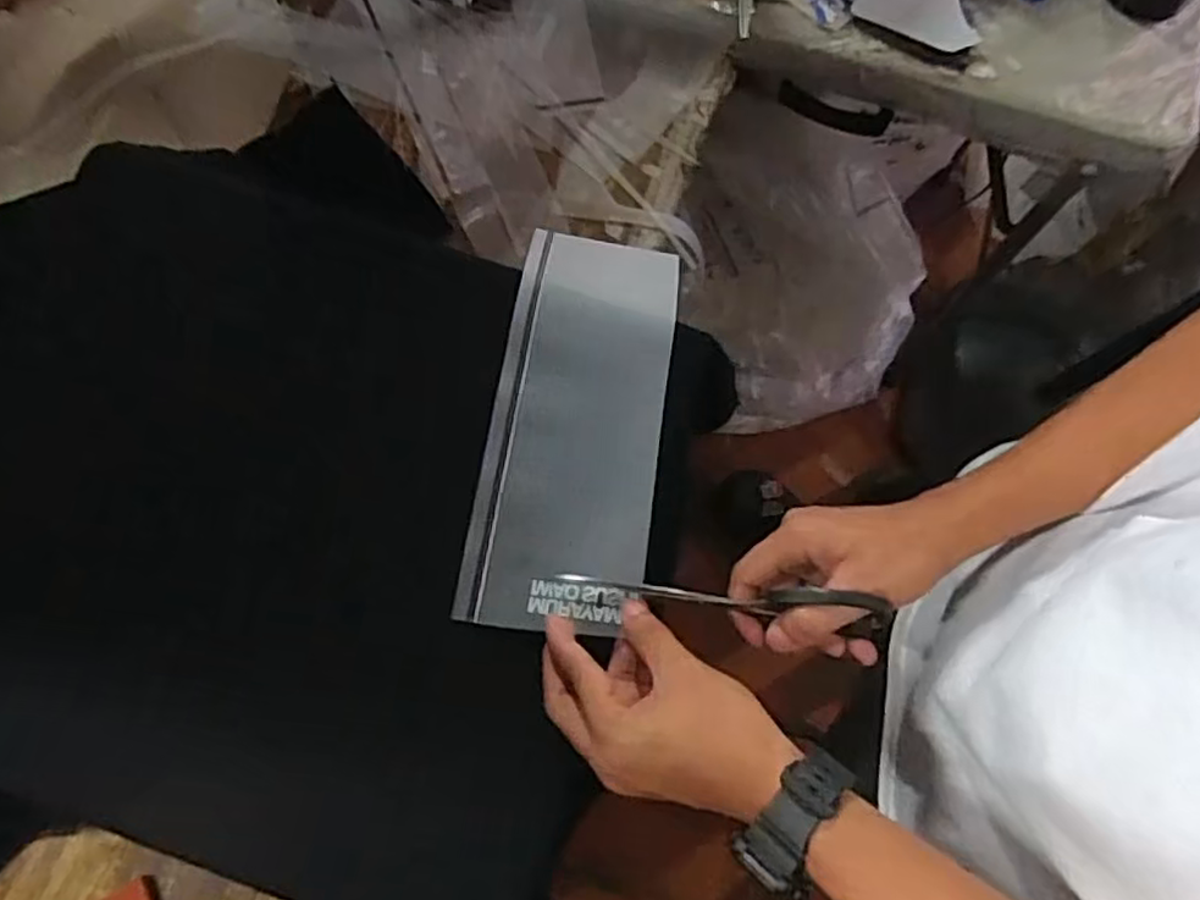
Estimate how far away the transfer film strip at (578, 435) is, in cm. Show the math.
Edges: (614, 245), (540, 632)
Physical size ≈ 25.5 cm
Size in pixels = √((614 - 540)² + (632 - 245)²) = 394 px
Focal length ≈ 770 px
Depth = focal length · physical size / size in pixels = 770 · 25.5 / 394 = 49.8 cm
